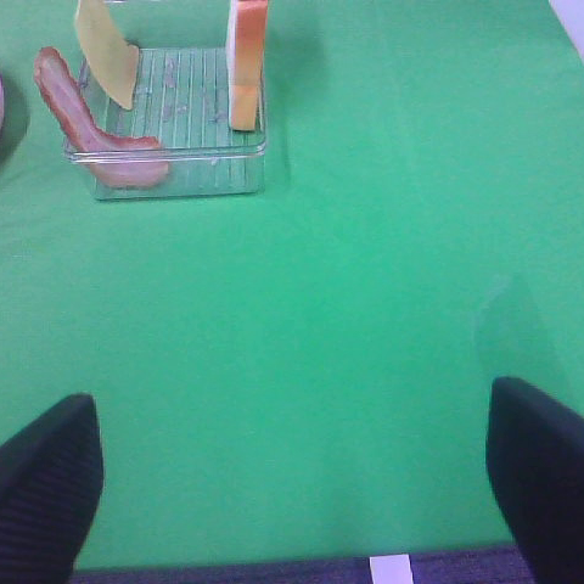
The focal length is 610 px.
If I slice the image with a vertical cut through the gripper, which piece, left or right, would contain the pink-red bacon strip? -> left
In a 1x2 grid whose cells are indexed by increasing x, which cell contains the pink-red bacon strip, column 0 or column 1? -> column 0
